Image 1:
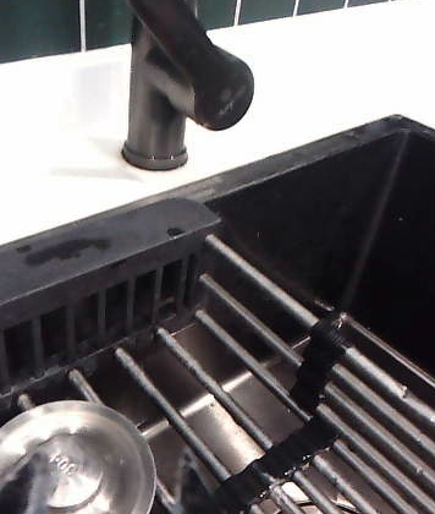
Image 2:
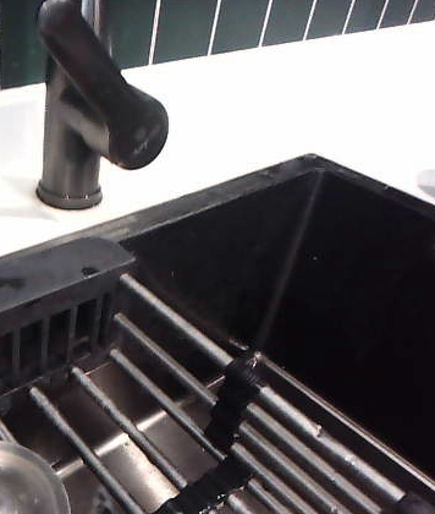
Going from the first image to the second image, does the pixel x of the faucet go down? Yes
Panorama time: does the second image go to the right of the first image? Yes
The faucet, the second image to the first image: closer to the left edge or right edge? Right edge
